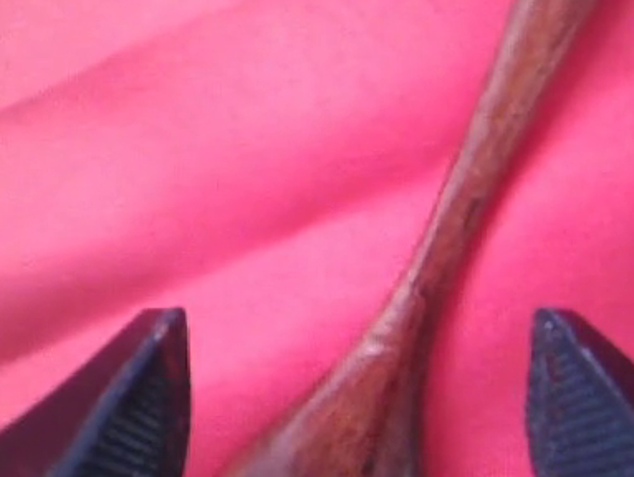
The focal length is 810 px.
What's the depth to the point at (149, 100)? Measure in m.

0.146 m

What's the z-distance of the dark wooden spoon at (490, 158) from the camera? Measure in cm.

14.1 cm

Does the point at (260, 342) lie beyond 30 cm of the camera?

no

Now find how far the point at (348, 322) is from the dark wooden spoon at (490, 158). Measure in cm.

4.0 cm

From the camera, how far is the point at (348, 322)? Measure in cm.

15.2 cm

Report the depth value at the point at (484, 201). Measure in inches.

5.7 in

